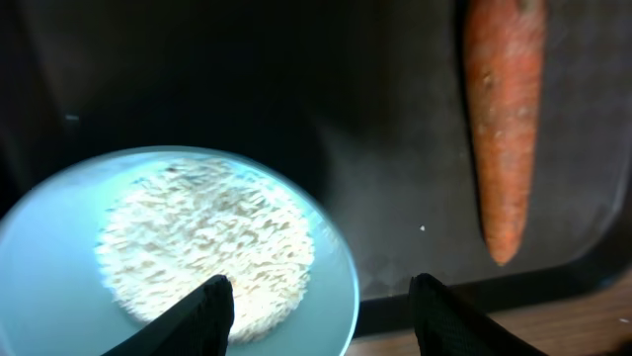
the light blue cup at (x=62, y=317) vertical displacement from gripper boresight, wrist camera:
Down: 2.9 cm.
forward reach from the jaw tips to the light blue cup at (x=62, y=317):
1.5 cm.
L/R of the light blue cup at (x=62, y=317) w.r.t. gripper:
Left.
